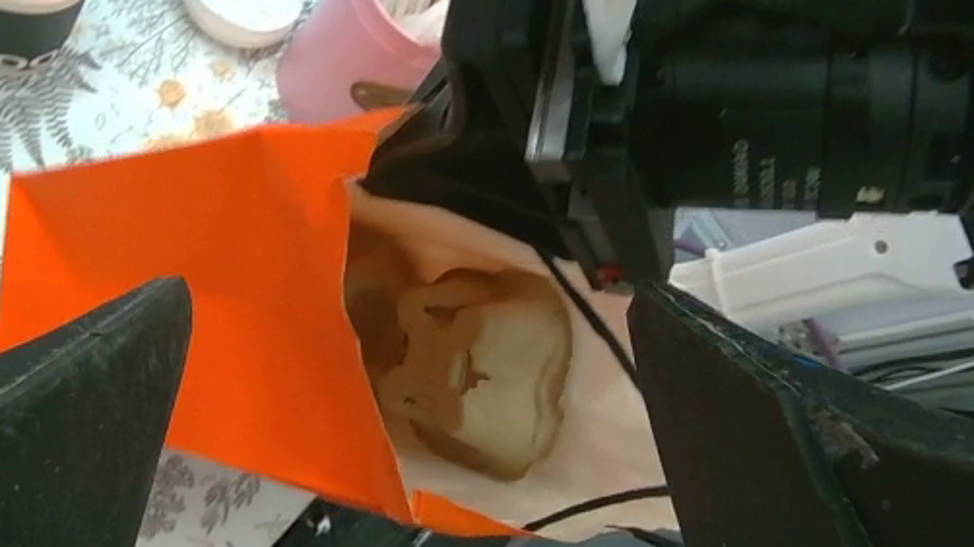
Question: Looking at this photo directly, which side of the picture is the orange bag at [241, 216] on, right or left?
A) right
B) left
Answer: B

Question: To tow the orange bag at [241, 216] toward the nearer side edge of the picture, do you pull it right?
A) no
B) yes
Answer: A

